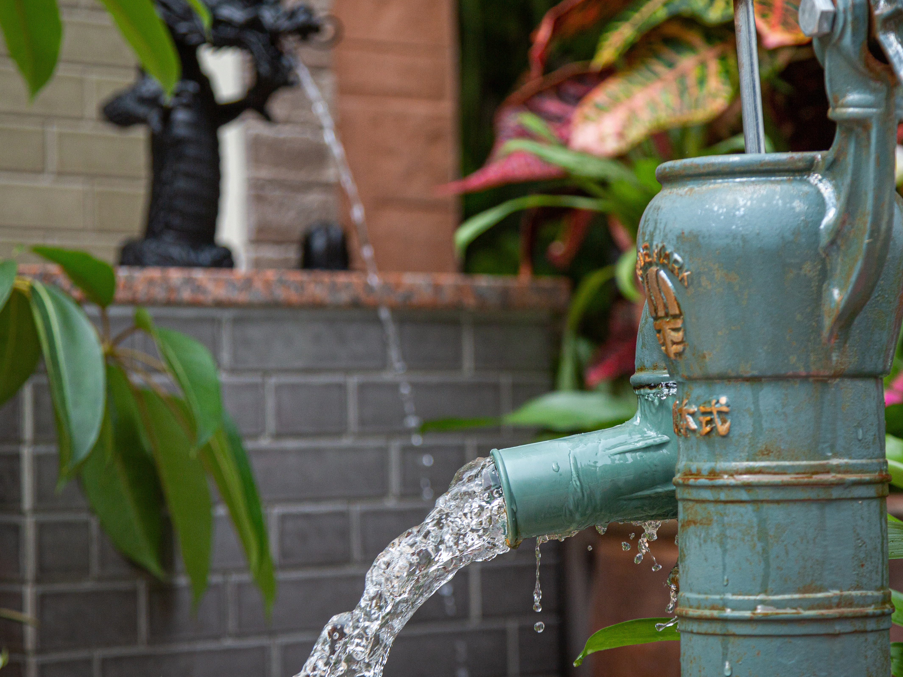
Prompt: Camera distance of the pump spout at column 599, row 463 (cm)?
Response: Around 99.0 centimetres

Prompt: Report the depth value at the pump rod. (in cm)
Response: Around 98.5 centimetres

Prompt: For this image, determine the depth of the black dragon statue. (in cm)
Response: Around 183.1 centimetres

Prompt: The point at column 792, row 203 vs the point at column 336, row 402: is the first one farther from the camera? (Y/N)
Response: N

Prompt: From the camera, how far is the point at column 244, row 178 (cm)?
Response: Around 204.9 centimetres

